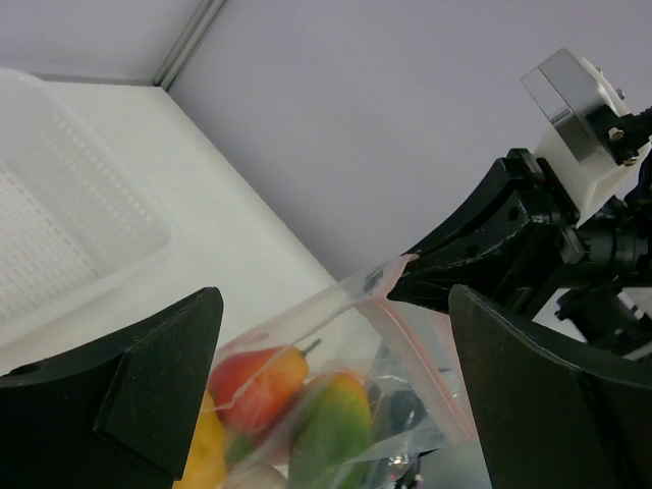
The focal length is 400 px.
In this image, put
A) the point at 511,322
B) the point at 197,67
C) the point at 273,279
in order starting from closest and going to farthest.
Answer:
the point at 511,322, the point at 273,279, the point at 197,67

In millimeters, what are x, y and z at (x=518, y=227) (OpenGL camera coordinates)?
(98, 9, -207)

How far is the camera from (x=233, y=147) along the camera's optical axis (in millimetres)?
865

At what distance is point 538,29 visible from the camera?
632mm

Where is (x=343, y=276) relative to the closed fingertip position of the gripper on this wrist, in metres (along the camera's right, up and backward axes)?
(0.027, -0.050, -0.733)

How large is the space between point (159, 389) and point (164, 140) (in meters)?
0.71

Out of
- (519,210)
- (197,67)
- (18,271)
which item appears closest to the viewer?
(519,210)

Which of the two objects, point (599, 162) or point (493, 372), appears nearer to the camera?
point (493, 372)

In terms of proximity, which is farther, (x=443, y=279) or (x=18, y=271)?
(x=18, y=271)

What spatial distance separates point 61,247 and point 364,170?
0.53 m

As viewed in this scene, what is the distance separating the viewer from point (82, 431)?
0.228 ft

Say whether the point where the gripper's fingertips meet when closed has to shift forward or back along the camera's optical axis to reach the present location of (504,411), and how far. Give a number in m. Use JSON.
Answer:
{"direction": "back", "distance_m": 0.048}

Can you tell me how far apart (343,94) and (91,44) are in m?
0.43

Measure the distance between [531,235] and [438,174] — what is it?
0.57 metres

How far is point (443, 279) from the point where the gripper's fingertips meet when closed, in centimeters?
12.3

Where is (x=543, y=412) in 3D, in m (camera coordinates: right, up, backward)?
(0.044, -0.035, -0.082)

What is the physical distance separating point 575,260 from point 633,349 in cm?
36.5

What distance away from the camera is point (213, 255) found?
0.62m

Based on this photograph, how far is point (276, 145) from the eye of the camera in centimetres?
83.4

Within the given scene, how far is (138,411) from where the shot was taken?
0.09 meters

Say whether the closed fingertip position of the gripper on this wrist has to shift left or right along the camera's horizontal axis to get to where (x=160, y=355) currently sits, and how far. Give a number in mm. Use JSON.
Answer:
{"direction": "left", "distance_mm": 44}

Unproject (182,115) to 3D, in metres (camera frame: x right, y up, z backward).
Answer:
(-0.305, 0.266, -0.813)

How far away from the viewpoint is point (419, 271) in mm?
251

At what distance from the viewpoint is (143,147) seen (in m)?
0.66

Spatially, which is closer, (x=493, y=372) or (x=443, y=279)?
(x=493, y=372)

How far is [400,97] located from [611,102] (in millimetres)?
601

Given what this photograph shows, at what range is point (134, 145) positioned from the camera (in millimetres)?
653
